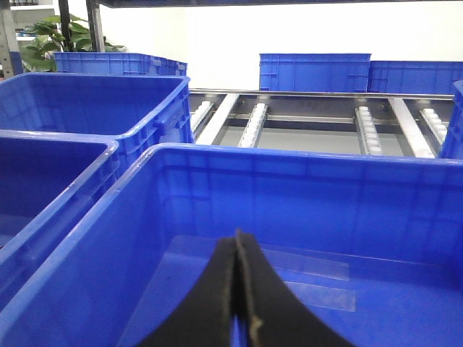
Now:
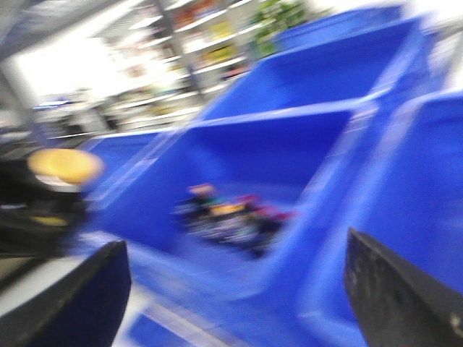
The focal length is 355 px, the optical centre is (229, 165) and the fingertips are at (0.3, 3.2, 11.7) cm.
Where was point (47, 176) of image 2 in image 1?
out of view
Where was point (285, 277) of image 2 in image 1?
out of view
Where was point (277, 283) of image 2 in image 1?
out of view
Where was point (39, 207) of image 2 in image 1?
out of view
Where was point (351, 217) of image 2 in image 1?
[70, 246]
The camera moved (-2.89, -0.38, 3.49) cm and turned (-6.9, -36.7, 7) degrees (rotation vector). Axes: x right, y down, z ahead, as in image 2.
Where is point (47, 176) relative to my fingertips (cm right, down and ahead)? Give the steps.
In image 1: out of view, so can't triangulate
Depth ≈ 24.5 cm
Right of the camera ≈ -12.4 cm
Down from the camera ≈ 0.8 cm
From the fingertips = (right, down, depth) − fingertips = (-12.4, 0.8, 24.5) − (0.3, 3.2, 11.7) = (-12.7, -2.4, 12.8) cm
Between the fingers? no
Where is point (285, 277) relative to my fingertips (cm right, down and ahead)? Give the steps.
In image 1: out of view, so can't triangulate
Depth ≈ 33.8 cm
Right of the camera = (x − centre x) × depth / focal length = (285 − 229) × 33.8 / 355 = 5.3 cm
Down from the camera = (y − centre y) × depth / focal length = (277 − 165) × 33.8 / 355 = 10.7 cm
From the fingertips = (right, down, depth) − fingertips = (5.3, 10.7, 33.8) − (0.3, 3.2, 11.7) = (5.0, 7.5, 22.1) cm
Between the fingers? no
